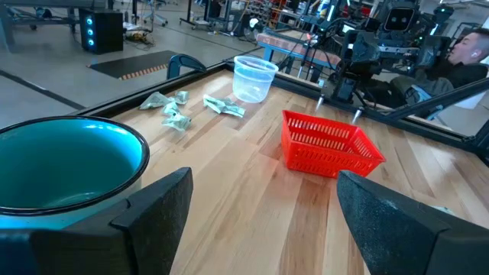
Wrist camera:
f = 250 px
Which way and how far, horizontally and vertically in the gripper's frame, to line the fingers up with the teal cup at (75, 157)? 6.7 in left, 1.5 in down
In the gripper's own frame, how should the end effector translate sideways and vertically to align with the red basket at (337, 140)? 6.4 in right, 4.2 in down
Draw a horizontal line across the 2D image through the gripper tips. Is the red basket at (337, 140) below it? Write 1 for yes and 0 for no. 0
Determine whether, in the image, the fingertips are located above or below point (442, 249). above
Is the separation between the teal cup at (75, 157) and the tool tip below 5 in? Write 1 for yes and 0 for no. 0
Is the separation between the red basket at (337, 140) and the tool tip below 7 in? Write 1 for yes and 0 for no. 0
